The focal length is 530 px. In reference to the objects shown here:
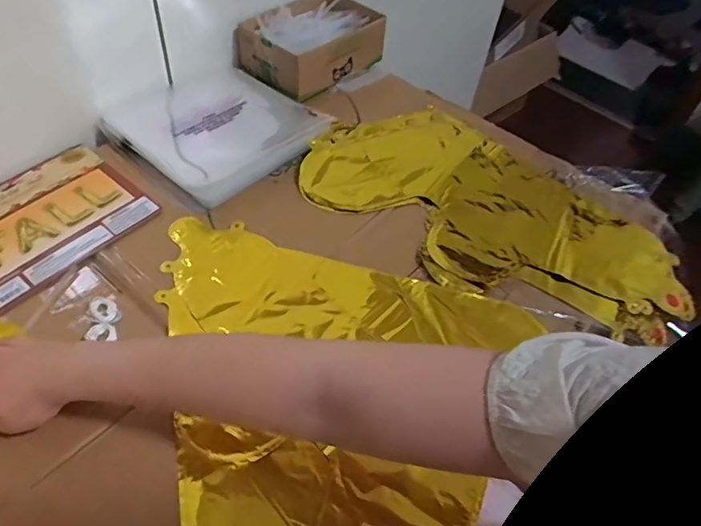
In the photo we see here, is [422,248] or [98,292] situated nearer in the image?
[98,292]

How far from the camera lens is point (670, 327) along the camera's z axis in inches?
25.47

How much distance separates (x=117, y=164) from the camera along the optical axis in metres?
0.637

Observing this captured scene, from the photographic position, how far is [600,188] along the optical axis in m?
0.742

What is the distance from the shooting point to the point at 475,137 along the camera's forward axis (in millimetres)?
776

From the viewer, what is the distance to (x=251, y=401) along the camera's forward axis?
350 mm

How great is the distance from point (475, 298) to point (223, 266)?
0.271 metres

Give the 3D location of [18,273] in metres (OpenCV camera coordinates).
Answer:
(-0.335, 0.011, 0.522)

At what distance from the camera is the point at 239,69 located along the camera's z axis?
795 mm

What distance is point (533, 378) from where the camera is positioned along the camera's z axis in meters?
0.286

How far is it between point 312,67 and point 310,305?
17.09 inches

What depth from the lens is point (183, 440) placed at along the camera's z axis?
0.434 meters

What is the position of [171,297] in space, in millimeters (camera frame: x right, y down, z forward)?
(-179, 35, 526)

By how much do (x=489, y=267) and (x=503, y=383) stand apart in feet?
1.069

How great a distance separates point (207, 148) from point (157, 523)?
53.7 centimetres

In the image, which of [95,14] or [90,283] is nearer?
[90,283]

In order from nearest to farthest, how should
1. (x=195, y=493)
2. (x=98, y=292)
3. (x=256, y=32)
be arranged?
1. (x=195, y=493)
2. (x=98, y=292)
3. (x=256, y=32)

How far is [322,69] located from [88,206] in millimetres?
401

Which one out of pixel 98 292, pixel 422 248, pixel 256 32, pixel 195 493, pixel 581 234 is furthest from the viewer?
pixel 256 32

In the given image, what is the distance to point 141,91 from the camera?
710 mm

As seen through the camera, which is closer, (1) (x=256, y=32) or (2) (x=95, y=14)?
(2) (x=95, y=14)

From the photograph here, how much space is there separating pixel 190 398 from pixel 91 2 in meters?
0.512

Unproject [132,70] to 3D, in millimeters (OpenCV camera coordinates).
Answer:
(-287, -253, 688)
